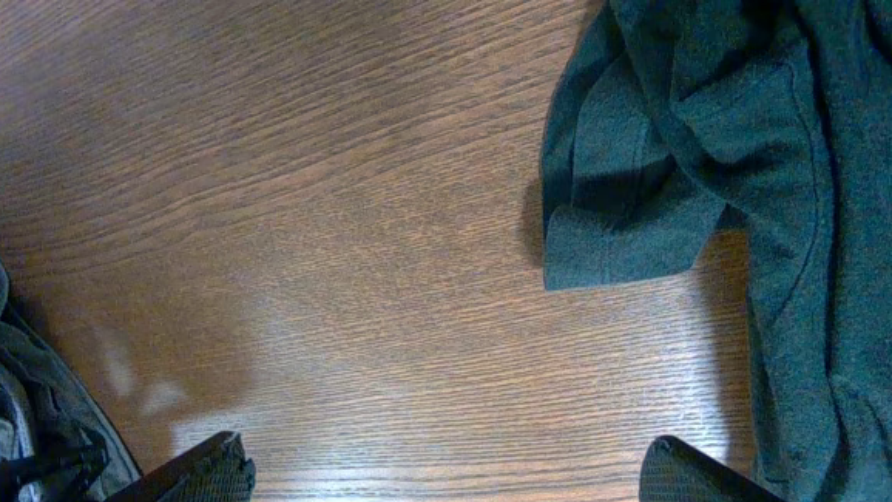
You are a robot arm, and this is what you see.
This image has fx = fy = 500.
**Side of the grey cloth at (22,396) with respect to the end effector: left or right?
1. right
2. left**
2

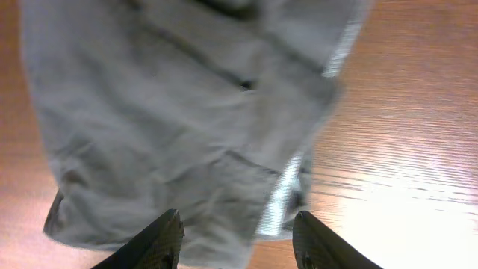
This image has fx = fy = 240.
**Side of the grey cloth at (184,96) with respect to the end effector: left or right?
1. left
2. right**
1

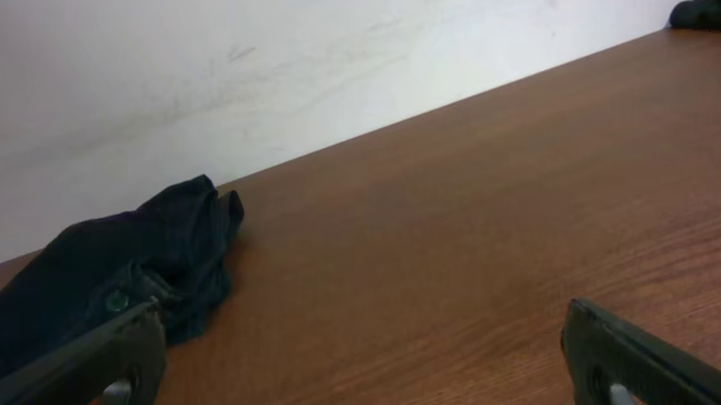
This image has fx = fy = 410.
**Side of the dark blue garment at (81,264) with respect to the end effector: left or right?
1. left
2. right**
1

